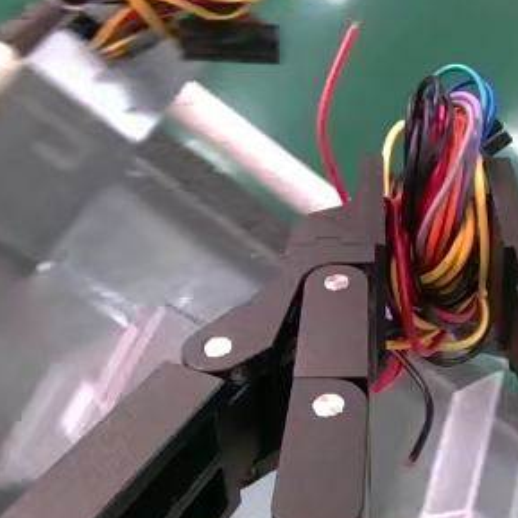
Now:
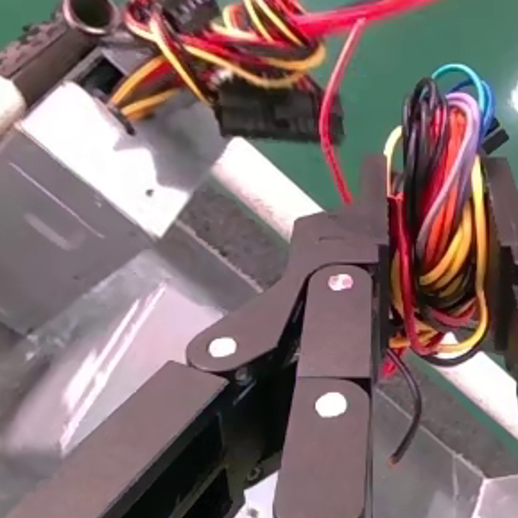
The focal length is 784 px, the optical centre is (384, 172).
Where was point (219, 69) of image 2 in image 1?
[178, 9]
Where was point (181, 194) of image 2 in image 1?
[157, 116]
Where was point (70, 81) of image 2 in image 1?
[59, 29]
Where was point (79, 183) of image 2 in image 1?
[71, 106]
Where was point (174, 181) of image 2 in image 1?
[150, 106]
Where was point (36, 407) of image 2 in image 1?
[50, 322]
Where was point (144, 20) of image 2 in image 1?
out of view
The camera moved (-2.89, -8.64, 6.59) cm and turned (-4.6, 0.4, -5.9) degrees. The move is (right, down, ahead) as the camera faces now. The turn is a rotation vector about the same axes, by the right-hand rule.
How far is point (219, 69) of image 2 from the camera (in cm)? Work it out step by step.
Same point in image 1: (178, 9)
Lens distortion: small
Without the rotation = (178, 9) rotated by (4.6, -0.4, 5.9) degrees = (189, -79)
Parallax in y = -79 − 69 = -148 px
Pixels from centre = -79 − 172 = -251 px
Depth = (focal length × move down − pixels from centre × move ahead) / parallax = (784 × (-8.64) − (-251) × 6.59) / (-148) = (-6773.76 − (-1654.09)) / (-148) = -5119.67 / (-148) = 34.6 cm
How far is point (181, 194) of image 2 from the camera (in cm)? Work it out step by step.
Same point in image 1: (157, 116)
Lens distortion: small
Without the rotation = (157, 116) rotated by (4.6, -0.4, 5.9) degrees = (159, 28)
Parallax in y = 28 − 194 = -166 px
Pixels from centre = 28 − 172 = -144 px
Depth = (focal length × move down − pixels from centre × move ahead) / parallax = (784 × (-8.64) − (-144) × 6.59) / (-166) = (-6773.76 − (-948.96)) / (-166) = -5824.8 / (-166) = 35.1 cm
